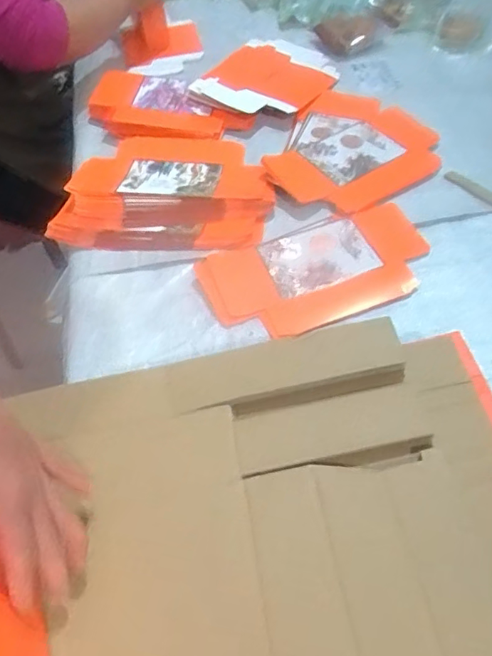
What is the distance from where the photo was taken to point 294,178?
72.0 centimetres

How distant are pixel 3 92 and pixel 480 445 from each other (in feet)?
3.11

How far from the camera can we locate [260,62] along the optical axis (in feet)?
3.12

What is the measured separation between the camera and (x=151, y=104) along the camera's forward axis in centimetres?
88.2

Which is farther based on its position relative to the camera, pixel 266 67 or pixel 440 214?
pixel 266 67

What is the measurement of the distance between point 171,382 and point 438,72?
78.8 cm

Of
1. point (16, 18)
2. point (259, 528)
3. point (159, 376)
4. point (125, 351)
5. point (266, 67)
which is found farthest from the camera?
point (266, 67)

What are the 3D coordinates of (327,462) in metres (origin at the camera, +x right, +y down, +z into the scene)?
(0.063, 0.103, 0.416)

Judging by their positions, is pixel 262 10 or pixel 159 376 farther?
pixel 262 10

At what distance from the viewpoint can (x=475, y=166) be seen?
2.715 feet

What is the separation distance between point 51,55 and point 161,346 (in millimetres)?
487

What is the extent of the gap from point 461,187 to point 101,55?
778 mm

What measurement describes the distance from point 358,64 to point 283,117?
0.25 metres

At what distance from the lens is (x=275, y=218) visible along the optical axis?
69.9 cm

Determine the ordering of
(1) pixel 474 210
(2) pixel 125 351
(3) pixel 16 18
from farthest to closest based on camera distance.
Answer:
(3) pixel 16 18 > (1) pixel 474 210 > (2) pixel 125 351

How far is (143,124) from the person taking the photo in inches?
32.37

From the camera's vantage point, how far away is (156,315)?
604mm

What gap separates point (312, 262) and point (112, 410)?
0.30 metres

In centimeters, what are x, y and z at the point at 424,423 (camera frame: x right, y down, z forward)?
(14.3, 7.6, 42.8)

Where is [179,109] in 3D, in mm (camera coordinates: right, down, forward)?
(-109, -356, 879)

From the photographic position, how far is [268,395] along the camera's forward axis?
1.515 ft

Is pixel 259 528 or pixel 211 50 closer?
pixel 259 528

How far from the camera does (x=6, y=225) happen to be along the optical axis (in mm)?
1076
